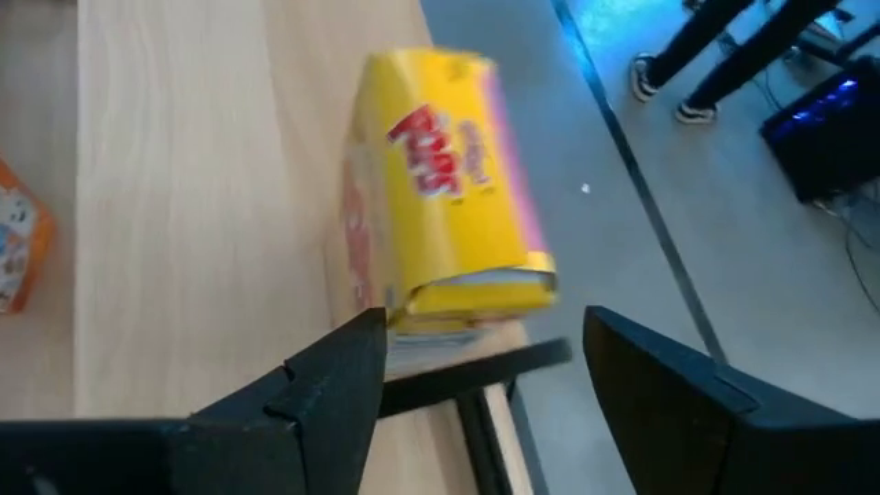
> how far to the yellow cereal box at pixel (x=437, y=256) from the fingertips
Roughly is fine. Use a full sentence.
The gap between the jaw tips and the yellow cereal box at pixel (x=437, y=256) is about 2 centimeters.
